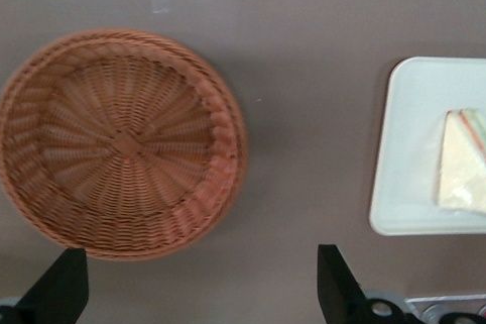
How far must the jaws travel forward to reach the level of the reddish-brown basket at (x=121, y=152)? About 34.4 centimetres.
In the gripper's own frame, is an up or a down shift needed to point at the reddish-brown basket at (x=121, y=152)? Down.
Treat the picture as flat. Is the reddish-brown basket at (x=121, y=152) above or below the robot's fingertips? Above.
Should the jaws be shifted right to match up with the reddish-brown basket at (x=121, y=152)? No.
